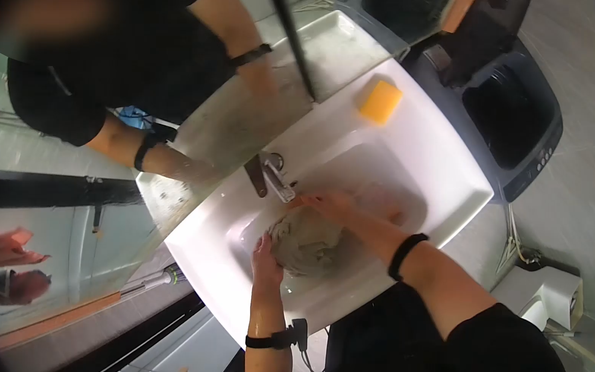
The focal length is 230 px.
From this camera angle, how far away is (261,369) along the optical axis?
1.059 feet

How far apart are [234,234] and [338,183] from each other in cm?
30.5

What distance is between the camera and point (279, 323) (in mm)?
409

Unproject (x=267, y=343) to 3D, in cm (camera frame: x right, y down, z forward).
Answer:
(-6.2, 29.9, 36.9)

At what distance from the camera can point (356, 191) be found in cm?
57.8

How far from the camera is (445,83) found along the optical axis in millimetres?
432

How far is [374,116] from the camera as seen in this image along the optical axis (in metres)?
0.529

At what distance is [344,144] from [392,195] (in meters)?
0.176

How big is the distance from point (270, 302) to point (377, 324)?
10.07 inches

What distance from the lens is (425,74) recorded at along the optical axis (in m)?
0.459

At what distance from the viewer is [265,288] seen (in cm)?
43.4

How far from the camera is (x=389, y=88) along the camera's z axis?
20.05 inches

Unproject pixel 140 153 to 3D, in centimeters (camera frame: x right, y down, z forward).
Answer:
(-33.9, -7.1, 41.5)

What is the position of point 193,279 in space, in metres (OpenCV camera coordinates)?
(-0.302, 0.264, 0.582)

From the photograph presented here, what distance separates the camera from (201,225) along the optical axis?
583mm
